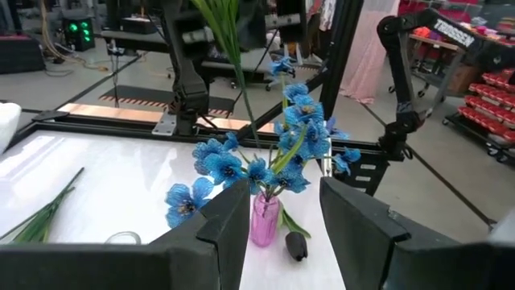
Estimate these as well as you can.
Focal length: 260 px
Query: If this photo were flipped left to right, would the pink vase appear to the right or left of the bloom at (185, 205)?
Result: Left.
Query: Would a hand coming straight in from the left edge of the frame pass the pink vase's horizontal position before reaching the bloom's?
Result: No.
